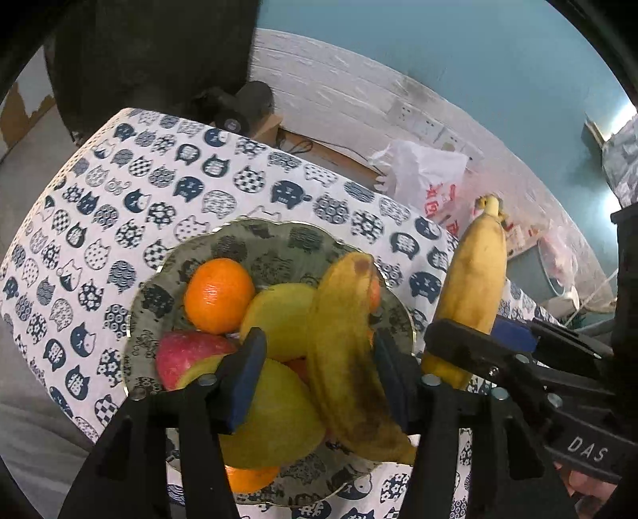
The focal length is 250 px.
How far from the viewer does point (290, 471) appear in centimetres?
16.6

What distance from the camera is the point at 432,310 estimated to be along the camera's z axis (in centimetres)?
24.9

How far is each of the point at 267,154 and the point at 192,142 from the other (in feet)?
0.38

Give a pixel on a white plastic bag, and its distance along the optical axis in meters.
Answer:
[423,180], 0.596 meters

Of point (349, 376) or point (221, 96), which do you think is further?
point (221, 96)

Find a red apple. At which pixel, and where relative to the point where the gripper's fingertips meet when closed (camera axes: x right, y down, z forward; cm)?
(188, 357), offset (-8.6, 2.4, 0.9)

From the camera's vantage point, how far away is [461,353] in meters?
0.09

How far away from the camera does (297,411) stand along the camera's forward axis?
110mm

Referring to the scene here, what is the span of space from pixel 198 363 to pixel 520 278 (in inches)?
38.91

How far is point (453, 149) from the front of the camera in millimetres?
625

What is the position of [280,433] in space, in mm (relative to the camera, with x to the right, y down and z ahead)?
(-18, 80, 99)

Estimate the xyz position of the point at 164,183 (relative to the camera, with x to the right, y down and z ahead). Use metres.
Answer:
(-0.197, -0.111, 0.258)

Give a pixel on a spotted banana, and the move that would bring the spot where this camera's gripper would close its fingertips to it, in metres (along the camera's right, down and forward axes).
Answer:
(347, 351), offset (0.016, 0.010, -0.003)

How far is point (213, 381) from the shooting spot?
7.5 cm

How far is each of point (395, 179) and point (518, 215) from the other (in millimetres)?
529

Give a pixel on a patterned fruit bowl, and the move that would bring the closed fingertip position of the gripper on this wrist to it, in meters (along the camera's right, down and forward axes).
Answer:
(279,244), offset (-0.040, -0.062, 0.130)

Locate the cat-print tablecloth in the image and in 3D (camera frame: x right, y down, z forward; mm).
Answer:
[132, 192], at (-243, -101, 241)

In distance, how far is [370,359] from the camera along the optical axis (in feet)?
0.42

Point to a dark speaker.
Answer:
(239, 106)

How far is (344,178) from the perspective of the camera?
0.30 meters

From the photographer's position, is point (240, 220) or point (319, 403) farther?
point (240, 220)

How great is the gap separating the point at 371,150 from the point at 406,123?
6.63 inches

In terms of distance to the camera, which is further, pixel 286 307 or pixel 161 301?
pixel 161 301
